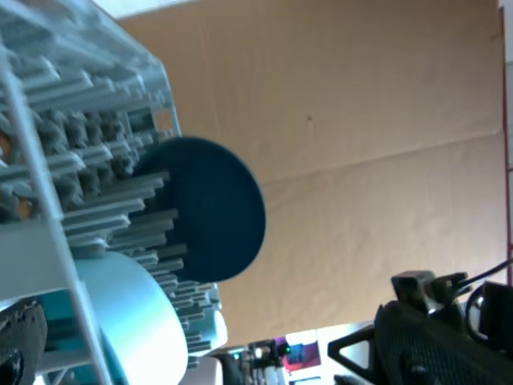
Along the line the hand is pointing, how far ahead of the fingertips does the dark blue dish near column 212, row 189 lie?
Estimated 34.4 centimeters.
